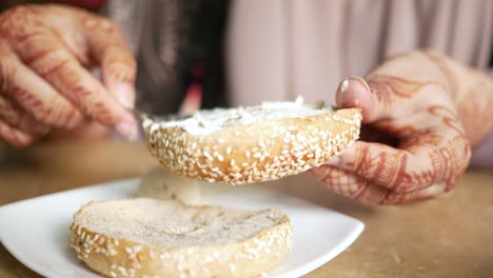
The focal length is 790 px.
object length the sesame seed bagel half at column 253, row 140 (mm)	102
